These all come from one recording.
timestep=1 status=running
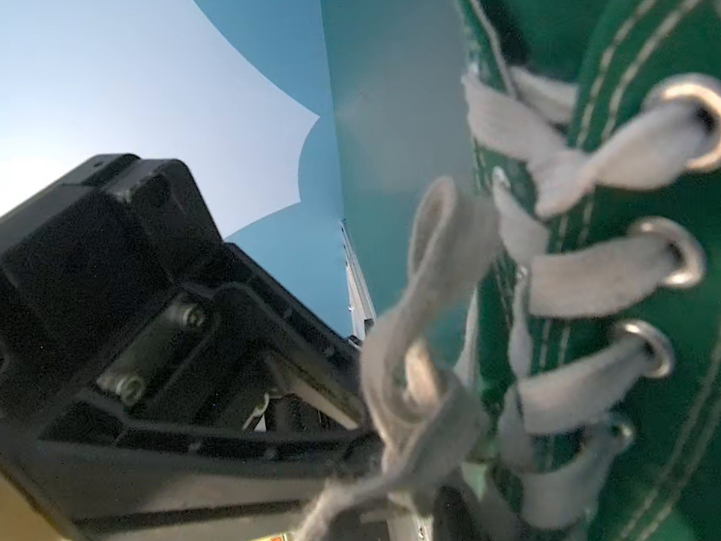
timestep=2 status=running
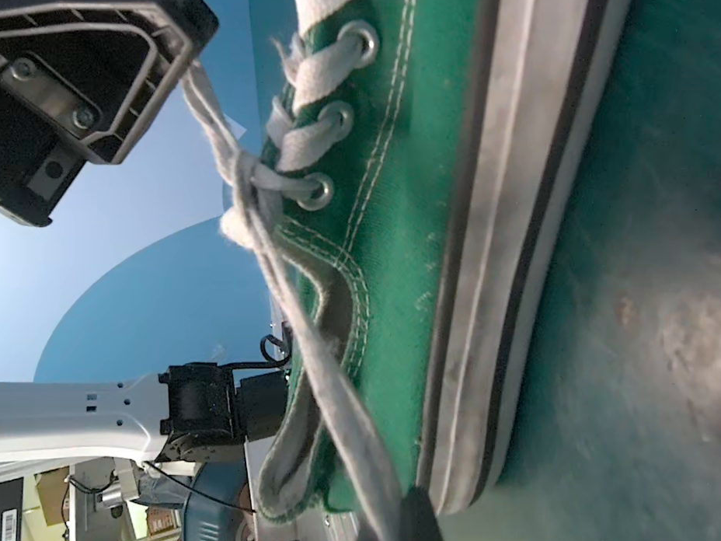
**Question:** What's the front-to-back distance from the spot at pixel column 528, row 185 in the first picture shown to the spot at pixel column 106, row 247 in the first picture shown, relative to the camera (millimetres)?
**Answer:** 63 millimeters

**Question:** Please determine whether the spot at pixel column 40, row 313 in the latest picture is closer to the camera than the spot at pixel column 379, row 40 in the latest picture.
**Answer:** no

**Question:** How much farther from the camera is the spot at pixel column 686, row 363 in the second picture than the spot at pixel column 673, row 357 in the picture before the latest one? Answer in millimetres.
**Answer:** 22 millimeters

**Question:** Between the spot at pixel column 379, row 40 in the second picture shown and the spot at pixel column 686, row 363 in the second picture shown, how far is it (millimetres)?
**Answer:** 79 millimeters

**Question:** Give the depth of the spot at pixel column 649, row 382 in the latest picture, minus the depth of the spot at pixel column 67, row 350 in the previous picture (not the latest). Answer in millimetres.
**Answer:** -35 millimeters

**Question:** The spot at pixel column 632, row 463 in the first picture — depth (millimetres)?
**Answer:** 79 millimeters

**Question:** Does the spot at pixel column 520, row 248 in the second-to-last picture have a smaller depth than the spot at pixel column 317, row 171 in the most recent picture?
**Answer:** yes

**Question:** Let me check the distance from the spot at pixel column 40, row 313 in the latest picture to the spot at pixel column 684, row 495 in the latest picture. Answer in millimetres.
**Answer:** 893 millimeters

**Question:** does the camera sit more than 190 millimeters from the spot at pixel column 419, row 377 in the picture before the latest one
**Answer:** no

